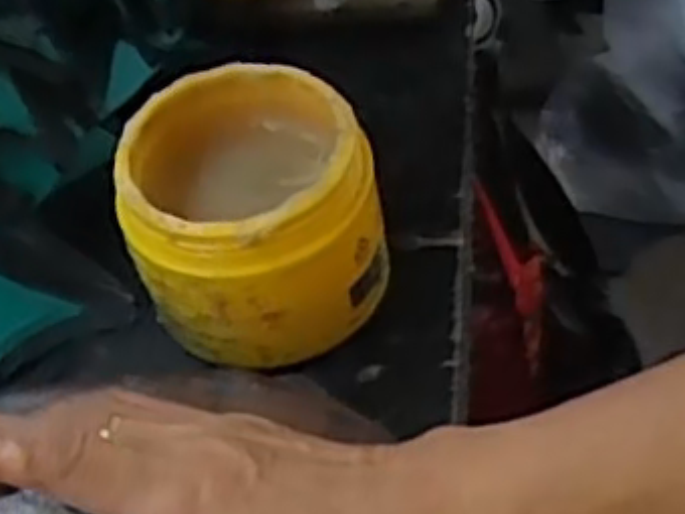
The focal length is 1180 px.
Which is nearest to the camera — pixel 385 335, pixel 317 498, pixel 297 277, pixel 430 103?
pixel 317 498

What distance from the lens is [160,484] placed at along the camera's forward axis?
34.2 centimetres

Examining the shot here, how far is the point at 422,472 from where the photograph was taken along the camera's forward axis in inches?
14.18

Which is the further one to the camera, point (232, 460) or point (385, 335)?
point (385, 335)

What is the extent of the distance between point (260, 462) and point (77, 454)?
0.05 meters

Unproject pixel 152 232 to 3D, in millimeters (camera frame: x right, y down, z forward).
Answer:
(-66, -9, 416)

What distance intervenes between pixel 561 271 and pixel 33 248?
49.2cm

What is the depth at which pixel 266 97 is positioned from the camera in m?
0.46

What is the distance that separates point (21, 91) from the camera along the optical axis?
0.48 meters

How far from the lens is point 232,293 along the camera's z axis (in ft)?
1.39

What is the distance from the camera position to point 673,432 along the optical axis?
365mm

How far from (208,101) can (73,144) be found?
0.07 metres

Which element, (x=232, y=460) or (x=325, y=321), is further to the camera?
(x=325, y=321)

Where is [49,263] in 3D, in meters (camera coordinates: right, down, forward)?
(-0.118, 0.002, 0.490)

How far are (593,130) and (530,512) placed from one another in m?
1.14

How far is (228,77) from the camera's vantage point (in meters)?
0.46

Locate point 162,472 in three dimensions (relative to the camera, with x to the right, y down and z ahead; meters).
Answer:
(-0.051, 0.061, 0.345)

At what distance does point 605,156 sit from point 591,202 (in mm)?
59

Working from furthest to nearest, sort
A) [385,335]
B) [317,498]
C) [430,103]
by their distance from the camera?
[430,103] > [385,335] > [317,498]

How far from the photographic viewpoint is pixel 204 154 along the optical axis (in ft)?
1.53

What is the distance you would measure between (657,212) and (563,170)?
5.83 inches

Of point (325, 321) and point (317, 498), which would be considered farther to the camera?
point (325, 321)

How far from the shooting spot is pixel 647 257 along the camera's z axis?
1.37 m
